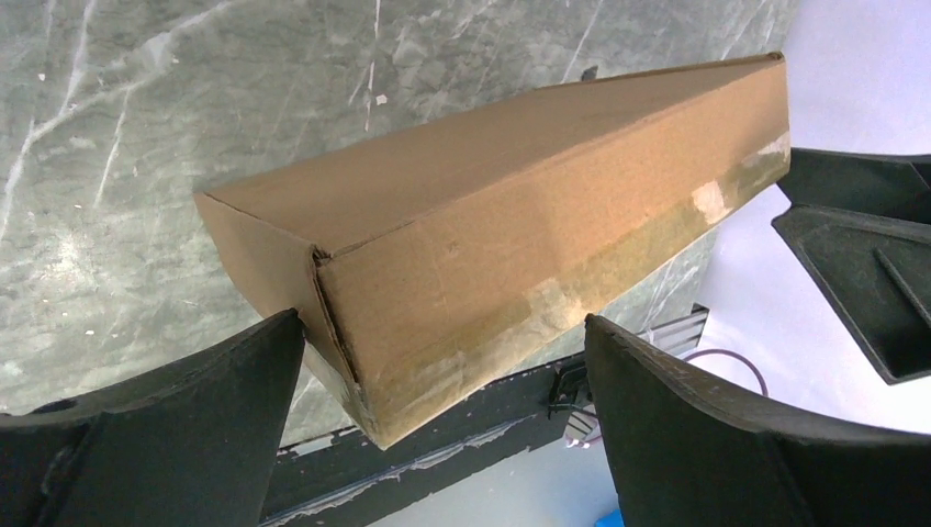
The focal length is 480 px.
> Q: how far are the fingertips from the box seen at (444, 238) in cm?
3.2
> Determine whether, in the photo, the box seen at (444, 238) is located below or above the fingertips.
above
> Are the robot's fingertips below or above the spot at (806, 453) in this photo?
above
